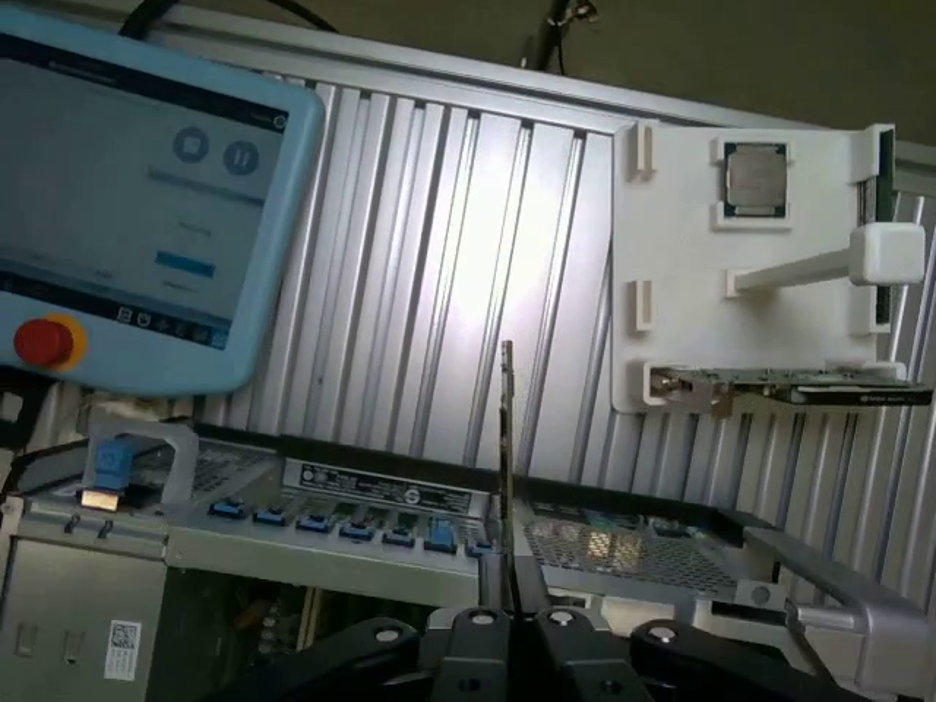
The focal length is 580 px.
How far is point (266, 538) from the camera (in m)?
0.249
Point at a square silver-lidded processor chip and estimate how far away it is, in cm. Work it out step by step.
Location: (755, 167)
Opposite edges: (756, 144), (756, 215)
Size in pixels = 215 - 144 = 71 px
Real size ≈ 5.2 cm
Depth = focal length × real size / size in pixels = 580 × 5.2 / 71 = 42.5 cm
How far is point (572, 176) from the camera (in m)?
0.421
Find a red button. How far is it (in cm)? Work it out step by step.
Location: (44, 342)
Opposite edges: (43, 319), (43, 366)
Size in pixels = 366 - 319 = 47 px
Real size ≈ 2.9 cm
Depth = focal length × real size / size in pixels = 580 × 2.9 / 47 = 35.8 cm
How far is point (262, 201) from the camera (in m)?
0.381
